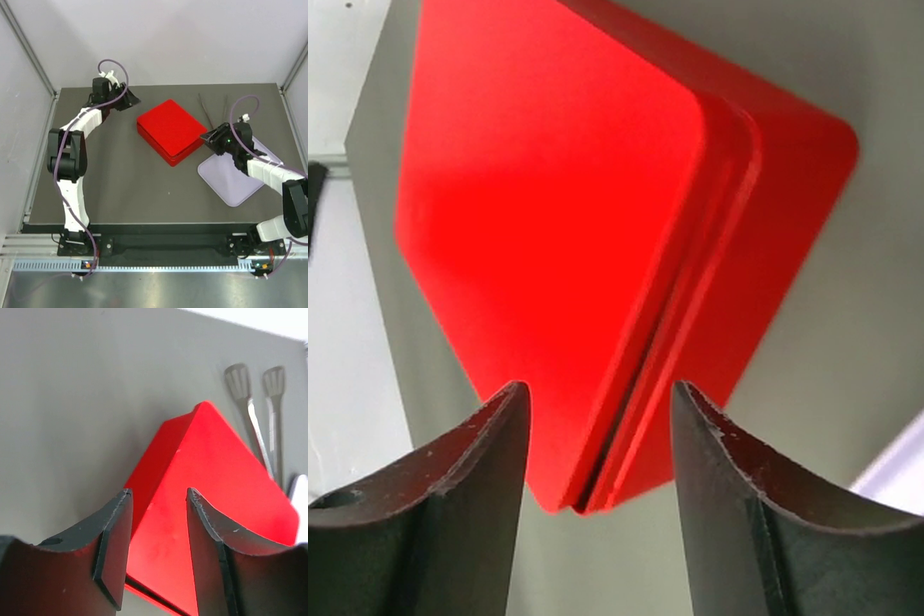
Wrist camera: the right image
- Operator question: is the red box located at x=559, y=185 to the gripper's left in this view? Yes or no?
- Yes.
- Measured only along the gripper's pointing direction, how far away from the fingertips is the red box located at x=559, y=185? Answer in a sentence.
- The axial distance from the jaws to the red box located at x=559, y=185 is 97mm.
